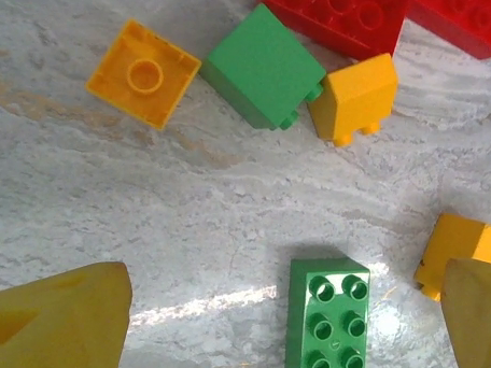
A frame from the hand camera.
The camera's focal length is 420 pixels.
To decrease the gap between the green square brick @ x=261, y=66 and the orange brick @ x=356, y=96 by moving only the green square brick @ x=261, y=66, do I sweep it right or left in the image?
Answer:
right
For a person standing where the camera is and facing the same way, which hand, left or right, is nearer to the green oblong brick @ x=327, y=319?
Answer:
right
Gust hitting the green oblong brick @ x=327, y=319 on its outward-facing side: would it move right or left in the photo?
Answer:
left
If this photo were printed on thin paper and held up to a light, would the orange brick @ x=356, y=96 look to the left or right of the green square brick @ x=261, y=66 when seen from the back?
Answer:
left
